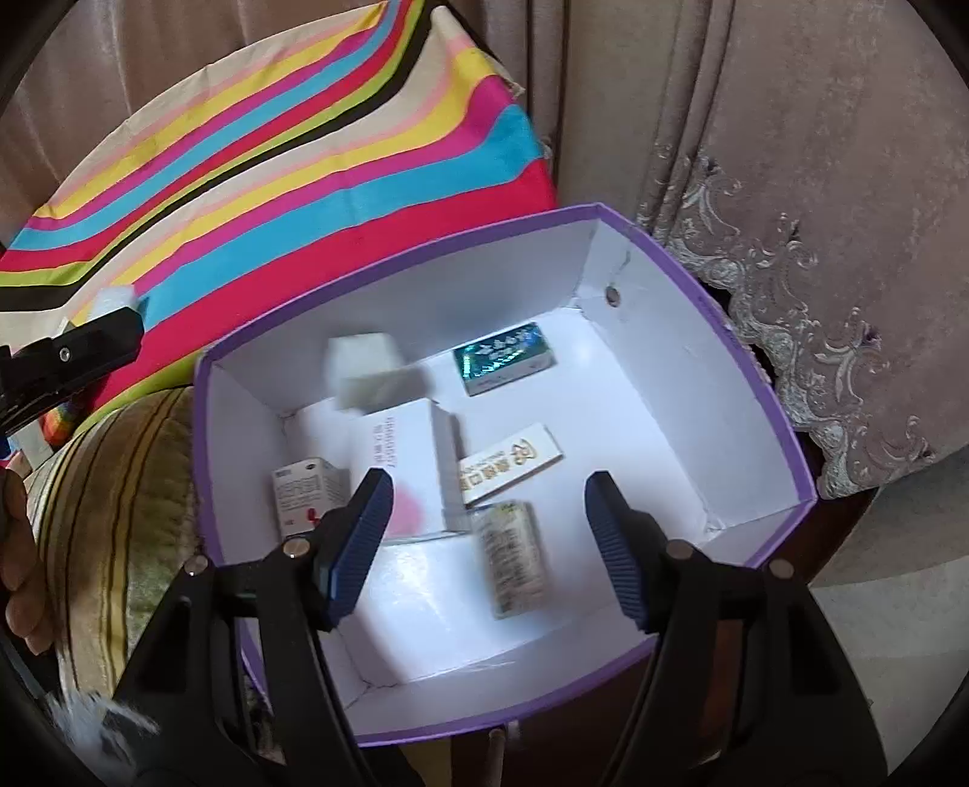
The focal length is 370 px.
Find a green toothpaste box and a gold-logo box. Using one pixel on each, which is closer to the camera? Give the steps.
Green toothpaste box: pixel (503, 358), depth ≈ 28.0 cm
Gold-logo box: pixel (515, 464), depth ≈ 25.3 cm
Comparison: 25.3 < 28.0
Closer: gold-logo box
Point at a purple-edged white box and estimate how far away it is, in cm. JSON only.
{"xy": [751, 388], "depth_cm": 17.7}
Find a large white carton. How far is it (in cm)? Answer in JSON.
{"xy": [406, 467], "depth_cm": 22.4}
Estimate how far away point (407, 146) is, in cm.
31.1
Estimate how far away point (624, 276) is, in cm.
25.9
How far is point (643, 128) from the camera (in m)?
0.688
